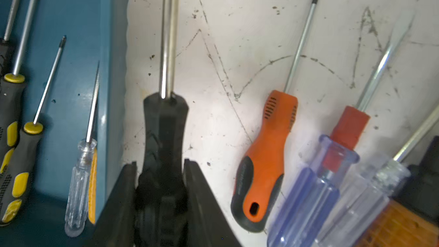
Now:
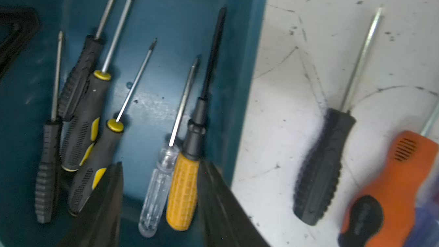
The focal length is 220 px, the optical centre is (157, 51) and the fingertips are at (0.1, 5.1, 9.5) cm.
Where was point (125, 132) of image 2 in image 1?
[47, 133]
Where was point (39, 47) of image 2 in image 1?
out of view
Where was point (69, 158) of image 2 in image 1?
out of view
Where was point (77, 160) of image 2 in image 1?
out of view
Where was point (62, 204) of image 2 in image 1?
out of view
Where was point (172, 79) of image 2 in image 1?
[85, 75]
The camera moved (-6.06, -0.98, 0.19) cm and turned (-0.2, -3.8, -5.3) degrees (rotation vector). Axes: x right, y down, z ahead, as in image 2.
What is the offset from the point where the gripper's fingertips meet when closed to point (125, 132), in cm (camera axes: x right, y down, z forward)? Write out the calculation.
In image 1: (47, 133)
Lens distortion: small
Without the rotation = (47, 133) rotated by (0.2, 3.8, 5.3) degrees = (58, 120)
Parallax in x = 58 - 125 = -67 px
Pixels from centre = 58 - 157 = -99 px
Depth = (focal length * move right - pixels from centre * move ahead) / parallax = (220 * (-6.06) - (-99) * 0.19) / (-67) = (-1333.2 - (-18.81)) / (-67) = -1314.39 / (-67) = 19.6 cm
Right of the camera ≈ -2.8 cm
Down from the camera ≈ 6.8 cm
From the fingertips = (right, down, depth) - fingertips = (-2.8, 6.8, 19.6) - (0.1, 5.1, 9.5) = (-2.9, 1.7, 10.1) cm
Is that point where the fingertips would close? no
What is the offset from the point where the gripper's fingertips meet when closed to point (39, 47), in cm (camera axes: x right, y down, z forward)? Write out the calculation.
In image 1: out of view, so can't triangulate
Estimated depth ≈ 18.5 cm
Right of the camera = (x - centre x) * depth / focal length = (39 - 157) * 18.5 / 220 = -9.9 cm
Down from the camera = (y - centre y) * depth / focal length = (47 - 51) * 18.5 / 220 = -0.3 cm
From the fingertips = (right, down, depth) - fingertips = (-9.9, -0.3, 18.5) - (0.1, 5.1, 9.5) = (-10.0, -5.4, 9.0) cm
Is that point where the fingertips would close? no
